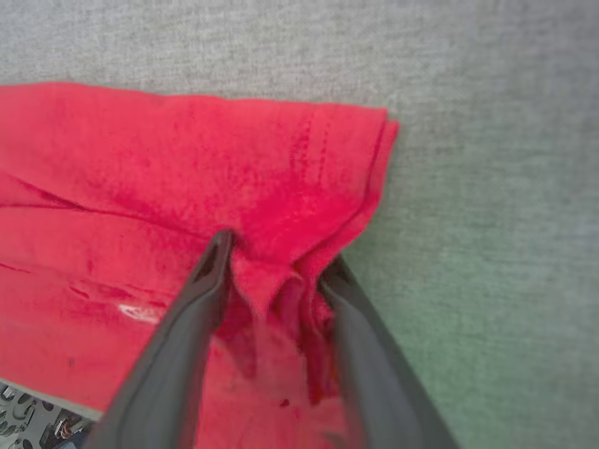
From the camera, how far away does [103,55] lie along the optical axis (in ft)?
0.32

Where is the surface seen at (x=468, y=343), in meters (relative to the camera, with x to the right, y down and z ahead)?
(0.048, 0.034, 0.091)

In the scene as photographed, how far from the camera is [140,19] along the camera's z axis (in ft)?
0.30

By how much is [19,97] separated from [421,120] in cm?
14.4

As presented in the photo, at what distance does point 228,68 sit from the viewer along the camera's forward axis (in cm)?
8.9

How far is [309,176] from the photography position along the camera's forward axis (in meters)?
0.09

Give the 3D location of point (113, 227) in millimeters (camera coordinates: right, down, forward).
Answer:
(-68, 1, 105)

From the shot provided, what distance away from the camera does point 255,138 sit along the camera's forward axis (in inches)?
3.47

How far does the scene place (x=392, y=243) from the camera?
90 mm

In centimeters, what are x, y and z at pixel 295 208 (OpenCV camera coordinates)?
(-0.1, -0.5, 9.1)

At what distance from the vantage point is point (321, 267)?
87 mm

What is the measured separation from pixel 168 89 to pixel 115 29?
0.03 m

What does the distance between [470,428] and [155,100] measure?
0.466 ft

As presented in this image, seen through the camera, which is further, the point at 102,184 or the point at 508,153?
the point at 102,184

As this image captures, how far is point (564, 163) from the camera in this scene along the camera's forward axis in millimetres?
78

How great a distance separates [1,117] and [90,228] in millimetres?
62

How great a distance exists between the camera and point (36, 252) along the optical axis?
0.361 ft

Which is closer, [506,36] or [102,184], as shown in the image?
[506,36]

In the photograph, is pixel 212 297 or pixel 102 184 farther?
pixel 102 184

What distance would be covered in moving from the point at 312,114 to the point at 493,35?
0.05 metres

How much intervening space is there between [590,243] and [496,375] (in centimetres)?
4.3
